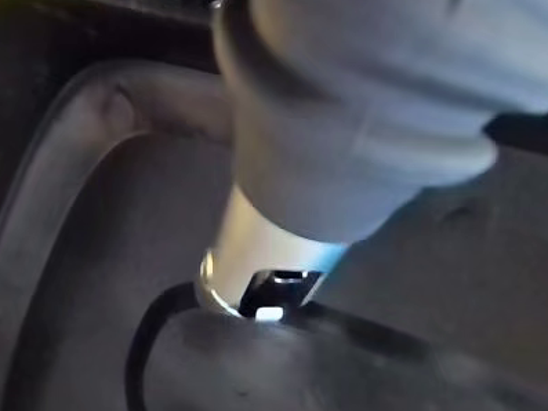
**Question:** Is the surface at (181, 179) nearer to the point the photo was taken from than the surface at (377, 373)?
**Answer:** No

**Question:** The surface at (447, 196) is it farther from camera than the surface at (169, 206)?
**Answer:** No

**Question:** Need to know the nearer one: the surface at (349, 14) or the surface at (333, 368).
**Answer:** surface at (349, 14)

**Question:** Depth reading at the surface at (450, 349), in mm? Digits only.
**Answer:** 154

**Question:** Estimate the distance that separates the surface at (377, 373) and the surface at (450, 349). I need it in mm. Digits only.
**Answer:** 29

